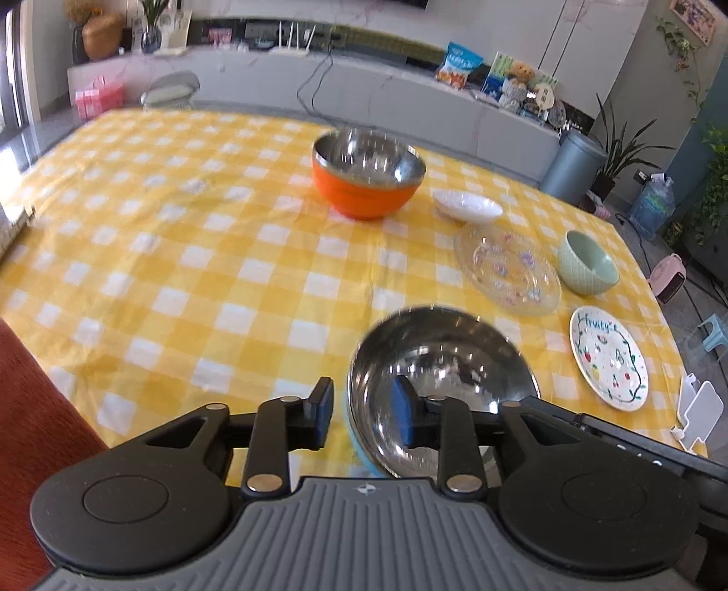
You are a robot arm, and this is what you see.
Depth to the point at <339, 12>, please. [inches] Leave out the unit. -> 50.9
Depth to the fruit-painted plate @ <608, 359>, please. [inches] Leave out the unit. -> 12.8
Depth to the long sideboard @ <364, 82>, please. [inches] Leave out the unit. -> 55.0
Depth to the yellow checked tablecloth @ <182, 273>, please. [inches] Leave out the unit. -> 11.2
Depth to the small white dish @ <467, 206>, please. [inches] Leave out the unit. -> 17.5
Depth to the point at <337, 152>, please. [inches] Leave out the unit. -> 14.2
